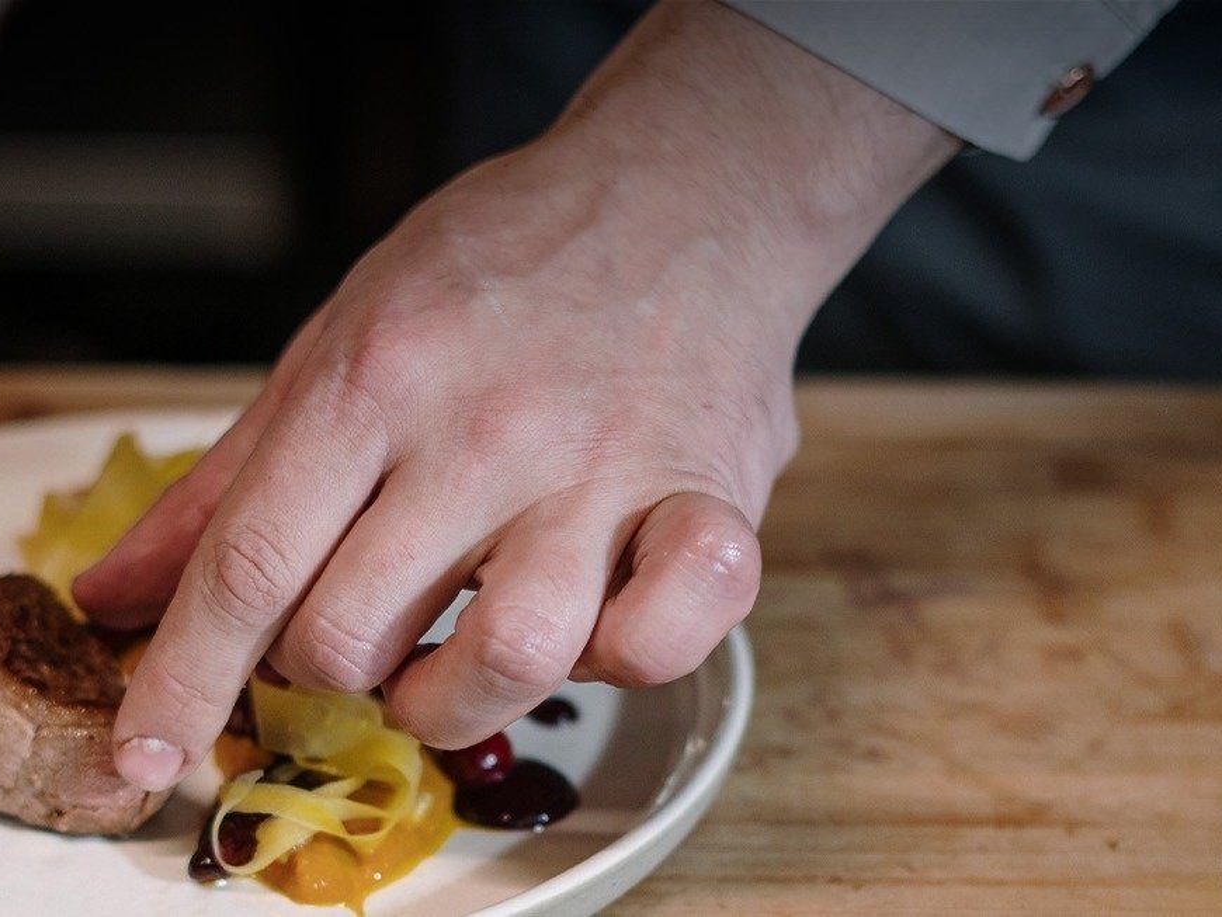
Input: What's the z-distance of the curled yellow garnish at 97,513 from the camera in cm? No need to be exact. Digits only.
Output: 67
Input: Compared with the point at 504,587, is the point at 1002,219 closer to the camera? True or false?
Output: false
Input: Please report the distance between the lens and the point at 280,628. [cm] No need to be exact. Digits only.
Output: 56
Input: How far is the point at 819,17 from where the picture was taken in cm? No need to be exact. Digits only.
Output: 60
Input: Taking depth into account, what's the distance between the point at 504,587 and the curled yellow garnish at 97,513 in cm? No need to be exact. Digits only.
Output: 16
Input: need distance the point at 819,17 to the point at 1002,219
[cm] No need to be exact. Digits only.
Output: 28
